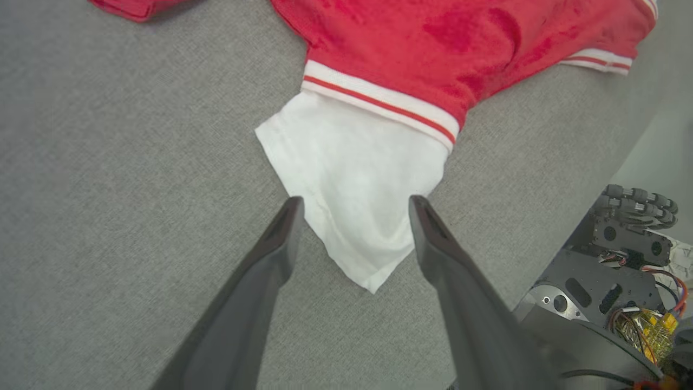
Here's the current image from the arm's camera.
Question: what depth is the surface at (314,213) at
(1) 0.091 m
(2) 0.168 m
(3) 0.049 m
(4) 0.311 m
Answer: (2)

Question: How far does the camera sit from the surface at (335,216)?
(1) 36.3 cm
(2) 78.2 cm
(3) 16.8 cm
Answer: (3)

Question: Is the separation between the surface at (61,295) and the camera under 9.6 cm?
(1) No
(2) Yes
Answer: (1)

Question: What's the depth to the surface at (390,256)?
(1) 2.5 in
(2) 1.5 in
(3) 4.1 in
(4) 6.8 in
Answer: (4)

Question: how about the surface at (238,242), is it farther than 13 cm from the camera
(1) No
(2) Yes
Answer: (2)

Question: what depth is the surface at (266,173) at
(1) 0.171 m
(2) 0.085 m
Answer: (1)

